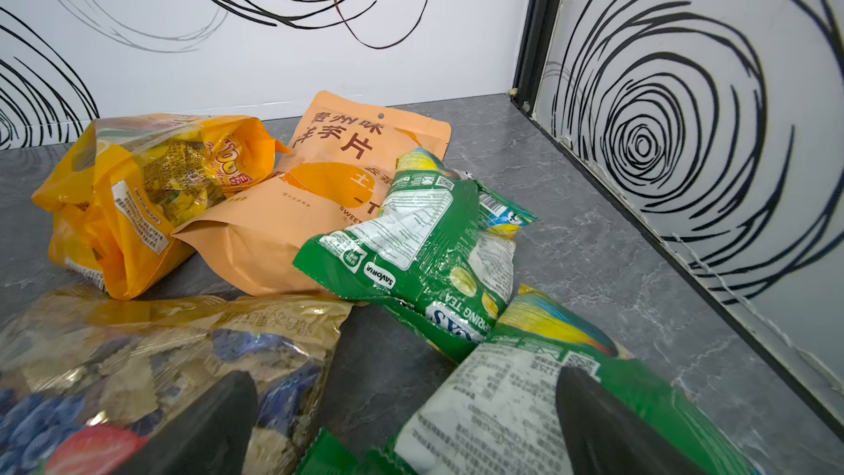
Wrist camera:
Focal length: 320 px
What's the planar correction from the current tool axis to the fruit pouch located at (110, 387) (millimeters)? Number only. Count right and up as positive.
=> [-125, -39]
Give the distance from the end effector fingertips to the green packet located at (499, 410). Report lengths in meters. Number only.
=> 0.05
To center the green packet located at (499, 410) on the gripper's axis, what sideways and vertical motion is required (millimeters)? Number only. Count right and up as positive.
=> [37, -32]
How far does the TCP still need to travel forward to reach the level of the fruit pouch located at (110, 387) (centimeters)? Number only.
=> 3
